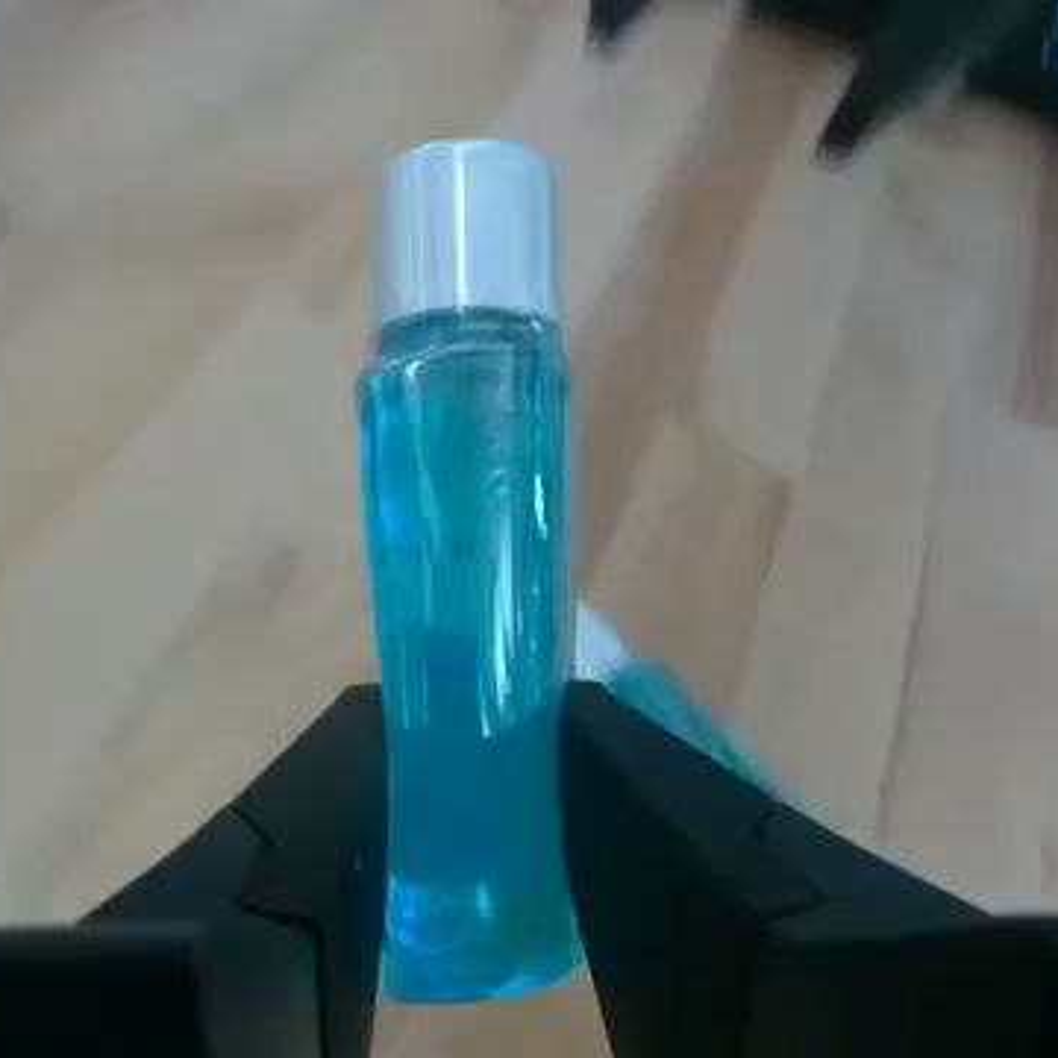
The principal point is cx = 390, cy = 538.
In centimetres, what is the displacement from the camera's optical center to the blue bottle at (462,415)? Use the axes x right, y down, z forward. [0.8, -1.3, 10.2]
